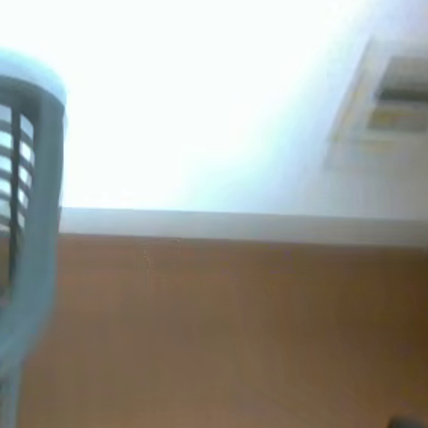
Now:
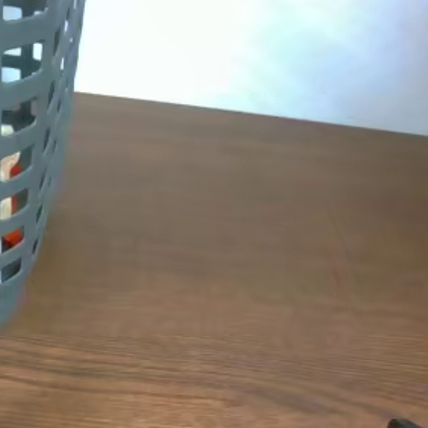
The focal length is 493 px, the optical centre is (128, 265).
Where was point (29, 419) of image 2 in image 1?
out of view
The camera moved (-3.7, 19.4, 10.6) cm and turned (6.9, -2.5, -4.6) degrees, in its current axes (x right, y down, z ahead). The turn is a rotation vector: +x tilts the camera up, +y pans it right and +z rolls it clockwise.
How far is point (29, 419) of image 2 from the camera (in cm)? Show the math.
Match in image 1: out of view, so can't triangulate
Depth by eye ~ 25.9 cm
